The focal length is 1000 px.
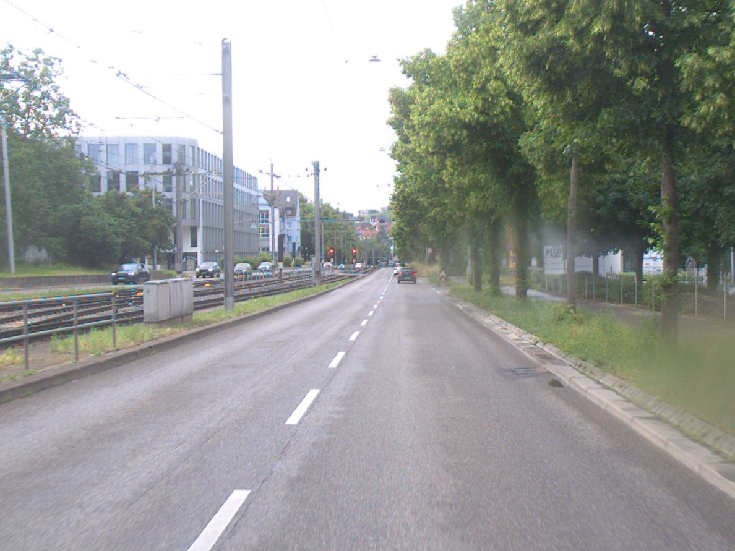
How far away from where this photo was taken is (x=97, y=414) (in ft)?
34.8

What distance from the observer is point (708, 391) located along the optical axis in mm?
10473

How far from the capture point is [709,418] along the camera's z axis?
8.80 meters

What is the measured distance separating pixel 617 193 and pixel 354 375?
27.6 meters

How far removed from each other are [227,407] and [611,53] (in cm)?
655

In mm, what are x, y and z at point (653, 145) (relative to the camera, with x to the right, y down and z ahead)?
(4171, -1812, 14359)

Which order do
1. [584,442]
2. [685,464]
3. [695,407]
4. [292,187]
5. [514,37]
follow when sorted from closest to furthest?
[685,464] → [584,442] → [695,407] → [514,37] → [292,187]

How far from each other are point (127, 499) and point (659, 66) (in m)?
10.6

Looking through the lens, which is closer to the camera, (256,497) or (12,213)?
(256,497)

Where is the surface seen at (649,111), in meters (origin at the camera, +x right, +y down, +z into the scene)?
(4.15, -2.31, 14.45)

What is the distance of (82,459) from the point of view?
809 centimetres

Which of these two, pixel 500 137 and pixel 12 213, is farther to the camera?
pixel 12 213

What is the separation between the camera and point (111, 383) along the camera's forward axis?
532 inches

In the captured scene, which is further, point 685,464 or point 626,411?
point 626,411

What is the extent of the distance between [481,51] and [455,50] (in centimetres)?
79

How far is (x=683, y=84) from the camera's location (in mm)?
13069

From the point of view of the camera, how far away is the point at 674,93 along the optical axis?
13854 millimetres

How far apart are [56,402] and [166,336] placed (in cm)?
885

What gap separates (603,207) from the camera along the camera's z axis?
40157 mm

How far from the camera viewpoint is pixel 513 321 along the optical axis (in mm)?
24760

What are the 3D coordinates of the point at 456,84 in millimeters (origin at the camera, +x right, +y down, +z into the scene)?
(2831, -5815, 31704)

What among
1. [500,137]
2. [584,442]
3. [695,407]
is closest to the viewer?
[584,442]

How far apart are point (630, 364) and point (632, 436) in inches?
142
